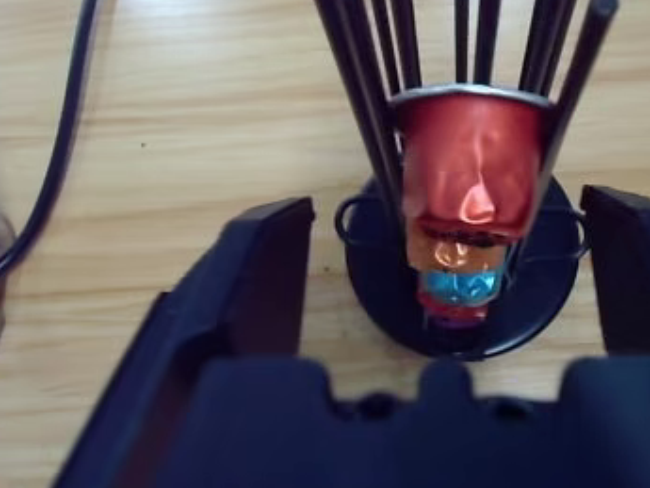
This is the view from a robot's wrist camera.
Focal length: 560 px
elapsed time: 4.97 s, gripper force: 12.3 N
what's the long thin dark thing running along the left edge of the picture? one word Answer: cable
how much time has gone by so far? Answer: 4.97 seconds have gone by so far.
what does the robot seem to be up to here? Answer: it looks like it's adding or removing coffee capsules at a black wire holder.
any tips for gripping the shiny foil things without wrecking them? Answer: squeeze gently, they dent easily
Taking the red capsule seen at (471,155) as the reference, how far behind it is the capsule stand seen at (464,294) in depth? Measure in mm. Return JSON. Answer: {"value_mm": 63}
